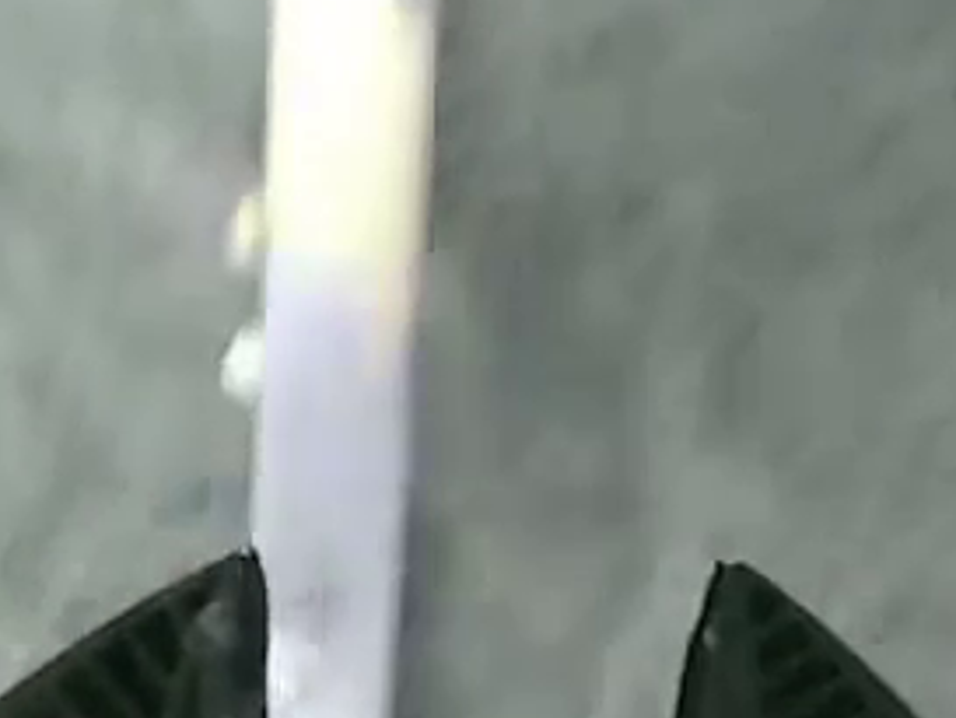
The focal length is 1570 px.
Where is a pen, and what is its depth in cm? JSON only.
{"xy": [351, 50], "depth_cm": 12.1}
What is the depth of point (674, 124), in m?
0.129
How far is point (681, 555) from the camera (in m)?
0.140
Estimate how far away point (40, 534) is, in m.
0.138
